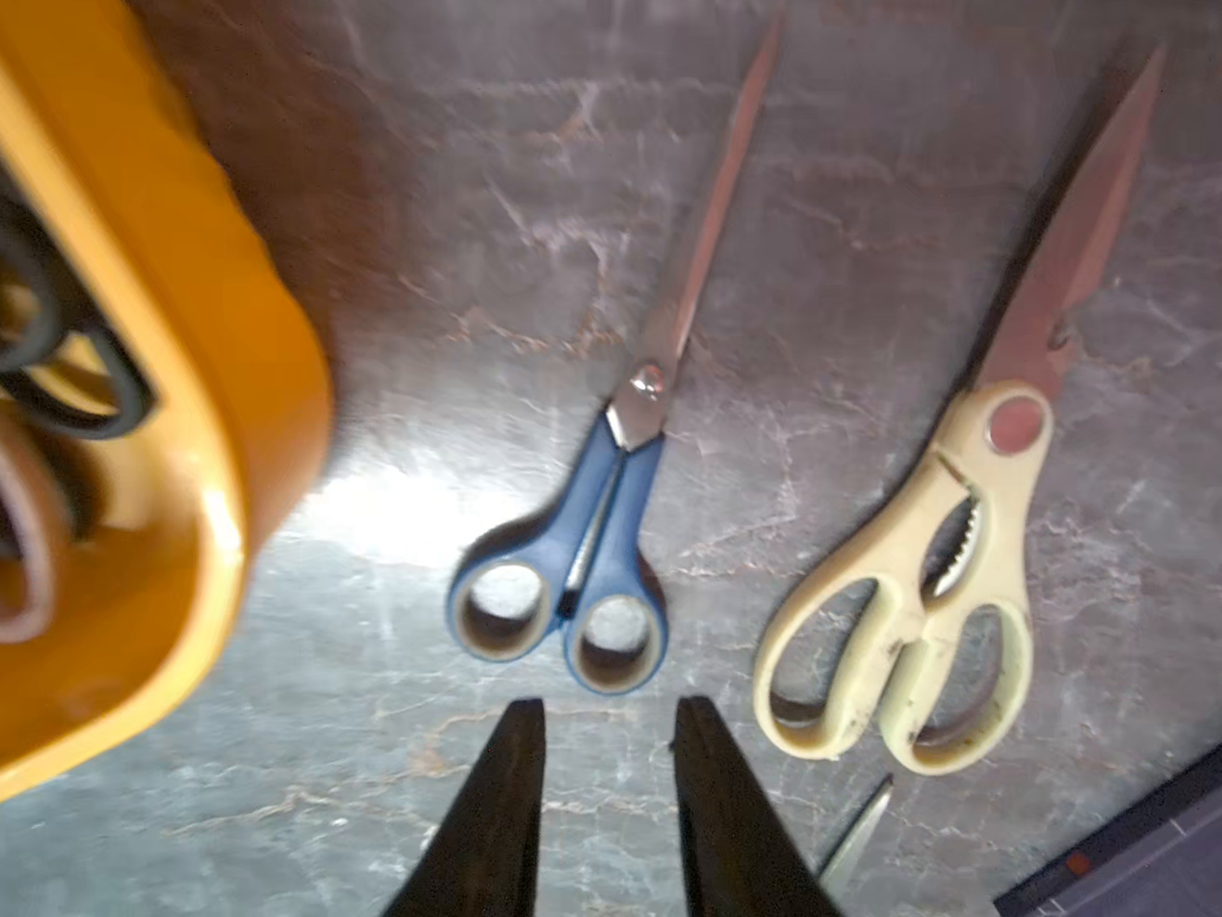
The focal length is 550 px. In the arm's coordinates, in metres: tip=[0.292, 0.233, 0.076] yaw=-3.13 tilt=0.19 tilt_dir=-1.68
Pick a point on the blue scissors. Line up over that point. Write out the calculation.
Blue scissors: at (614, 471)
Going straight down, the gripper lands at: (600, 555)
Gap right in the picture ≈ 0.004 m
Gap up in the picture ≈ 0.023 m
Picture right, in the arm's axes = (cos(yaw), sin(yaw)) = (cos(-3.13), sin(-3.13)) = (-1.000, -0.012)
Picture up, in the arm's axes = (-sin(yaw), cos(yaw)) = (0.012, -1.000)
Move = gap right × picture right + gap up × picture up = 0.004 × (-1.000, -0.012) + 0.023 × (0.012, -1.000) = (-0.004, -0.023) m
Target = tip + move = (0.292, 0.233) + (-0.004, -0.023) = (0.288, 0.210) m
Length of the move = √((-0.004)² + (-0.023)²) = 0.023 m
Already lined up (within 0.02 m)? 0.023 ≥ 0.02, so no
